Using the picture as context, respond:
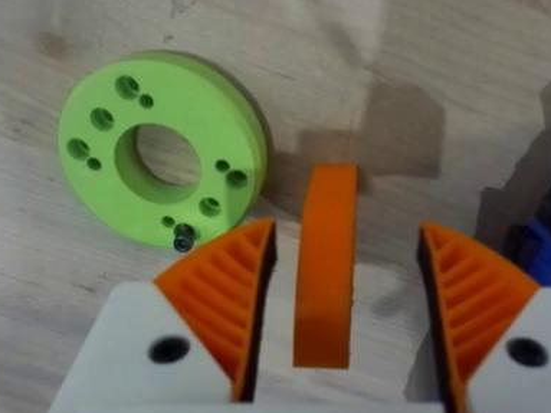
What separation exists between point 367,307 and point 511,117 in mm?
124

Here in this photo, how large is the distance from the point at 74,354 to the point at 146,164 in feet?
0.465

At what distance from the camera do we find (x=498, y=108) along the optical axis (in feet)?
0.723

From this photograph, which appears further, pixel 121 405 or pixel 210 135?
pixel 210 135

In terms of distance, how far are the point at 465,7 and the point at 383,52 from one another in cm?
3.7

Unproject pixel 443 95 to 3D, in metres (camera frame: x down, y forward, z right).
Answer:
(-0.048, 0.221, 0.073)

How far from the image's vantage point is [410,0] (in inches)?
8.07

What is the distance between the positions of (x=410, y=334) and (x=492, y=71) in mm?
150

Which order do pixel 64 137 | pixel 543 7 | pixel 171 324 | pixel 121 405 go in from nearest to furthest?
pixel 121 405
pixel 171 324
pixel 543 7
pixel 64 137

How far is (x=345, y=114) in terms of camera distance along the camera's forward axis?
0.232 metres

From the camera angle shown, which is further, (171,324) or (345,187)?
(345,187)

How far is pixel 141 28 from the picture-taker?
22.7 centimetres

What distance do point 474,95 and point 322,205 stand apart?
83 millimetres

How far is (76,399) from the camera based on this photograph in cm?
10.9

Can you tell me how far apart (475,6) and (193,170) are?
0.144m

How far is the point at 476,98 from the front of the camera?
8.65 inches

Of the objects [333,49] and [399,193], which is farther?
[399,193]

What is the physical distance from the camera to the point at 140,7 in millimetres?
223

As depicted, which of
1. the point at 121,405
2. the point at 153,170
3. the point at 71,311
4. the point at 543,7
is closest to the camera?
the point at 121,405

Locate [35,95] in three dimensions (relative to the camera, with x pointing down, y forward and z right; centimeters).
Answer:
(-5.0, 25.0, -10.8)

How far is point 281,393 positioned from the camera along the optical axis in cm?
32.4

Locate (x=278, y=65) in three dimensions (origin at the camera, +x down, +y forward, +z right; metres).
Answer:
(-0.061, 0.226, 0.002)

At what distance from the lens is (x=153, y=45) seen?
231mm
